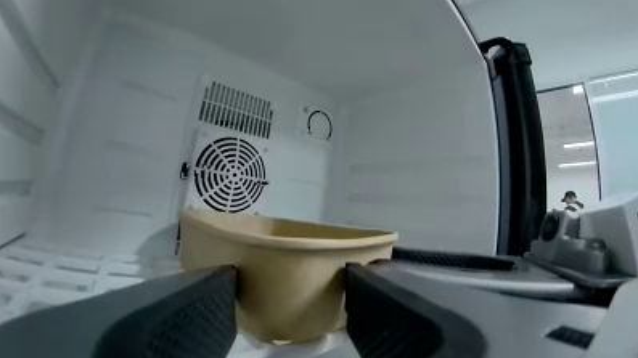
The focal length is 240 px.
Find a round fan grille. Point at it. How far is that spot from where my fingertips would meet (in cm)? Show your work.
Where the fingertips would meet: pixel (301, 262), depth ≈ 11.0 cm
Round fan grille: pixel (229, 170), depth ≈ 25.1 cm
Forward = object depth - fingertip depth = 25.1 - 11.0 = 14.1 cm
Right of the fingertips ≈ -6.7 cm
Down from the fingertips ≈ -3.3 cm
Distance = √(forward² + right² + down²) = √(14.1² + (-6.7)² + (-3.3)²) = 16.0 cm
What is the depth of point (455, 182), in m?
0.223
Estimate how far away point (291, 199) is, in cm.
30.1
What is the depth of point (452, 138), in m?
0.234
